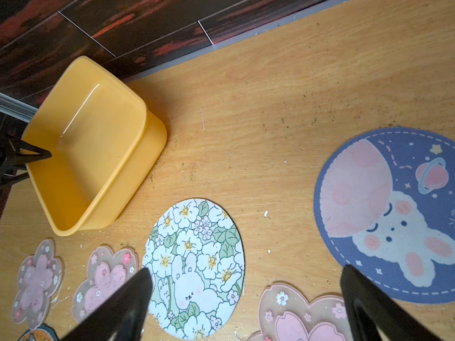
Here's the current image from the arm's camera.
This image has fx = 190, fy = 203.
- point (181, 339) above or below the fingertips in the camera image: below
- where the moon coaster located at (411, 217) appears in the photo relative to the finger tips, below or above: above
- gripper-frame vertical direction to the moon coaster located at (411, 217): down
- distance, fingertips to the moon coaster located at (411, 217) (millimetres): 219
